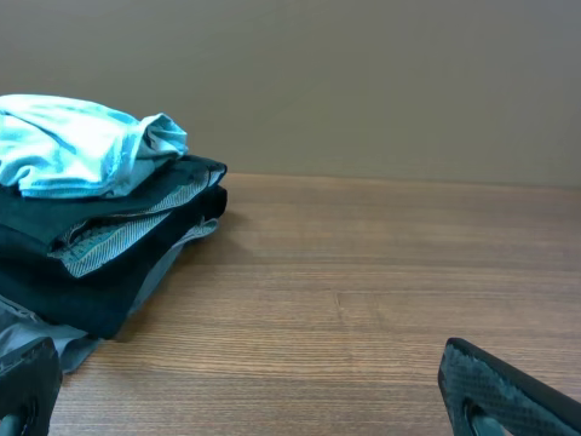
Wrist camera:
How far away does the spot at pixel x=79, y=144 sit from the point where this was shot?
30.3 centimetres
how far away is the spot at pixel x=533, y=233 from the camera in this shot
53.1 centimetres
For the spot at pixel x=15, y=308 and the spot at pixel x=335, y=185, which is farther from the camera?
the spot at pixel x=335, y=185
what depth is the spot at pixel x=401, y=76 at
56.5 centimetres
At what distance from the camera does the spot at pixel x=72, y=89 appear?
53.3 centimetres
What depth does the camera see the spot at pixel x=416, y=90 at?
57.6 centimetres
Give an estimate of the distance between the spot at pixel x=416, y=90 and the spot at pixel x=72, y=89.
49.2 centimetres
